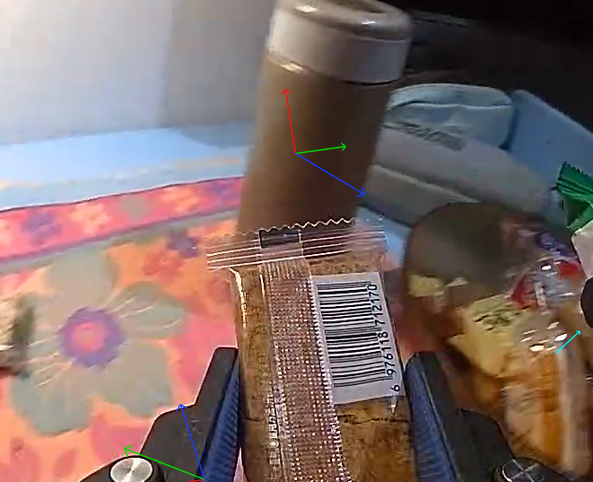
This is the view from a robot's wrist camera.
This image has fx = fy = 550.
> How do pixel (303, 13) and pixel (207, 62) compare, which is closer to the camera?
Pixel (303, 13)
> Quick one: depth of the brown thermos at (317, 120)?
265 millimeters
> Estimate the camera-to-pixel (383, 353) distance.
114 millimeters
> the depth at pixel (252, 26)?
527 millimeters
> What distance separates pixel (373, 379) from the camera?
112 millimeters
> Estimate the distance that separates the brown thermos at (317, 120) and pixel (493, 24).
358 millimeters
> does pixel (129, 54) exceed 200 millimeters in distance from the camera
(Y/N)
Y
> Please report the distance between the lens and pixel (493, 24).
516 millimeters
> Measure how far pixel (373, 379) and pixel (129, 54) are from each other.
462 millimeters
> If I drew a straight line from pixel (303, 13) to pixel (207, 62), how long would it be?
313 millimeters
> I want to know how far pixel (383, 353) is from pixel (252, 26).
481 millimeters
